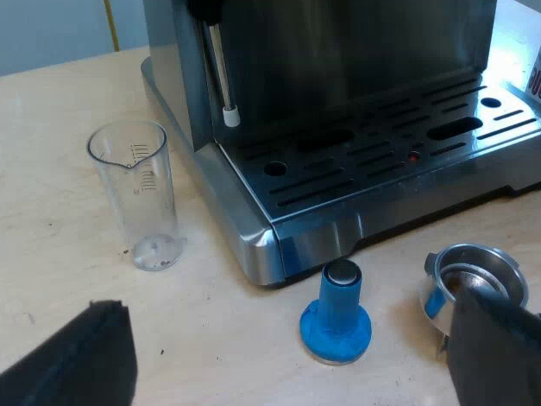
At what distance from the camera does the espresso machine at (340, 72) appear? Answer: Around 0.467 m.
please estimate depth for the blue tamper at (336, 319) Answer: Around 0.339 m.
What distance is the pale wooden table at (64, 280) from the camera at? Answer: Around 0.417 m.
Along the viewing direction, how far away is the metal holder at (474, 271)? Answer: Around 0.354 m.
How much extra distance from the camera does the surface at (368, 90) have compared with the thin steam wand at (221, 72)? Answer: Around 0.094 m.
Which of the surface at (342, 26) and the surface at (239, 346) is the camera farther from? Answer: The surface at (342, 26).
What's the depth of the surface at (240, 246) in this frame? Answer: Around 0.382 m.
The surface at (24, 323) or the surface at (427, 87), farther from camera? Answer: The surface at (427, 87).
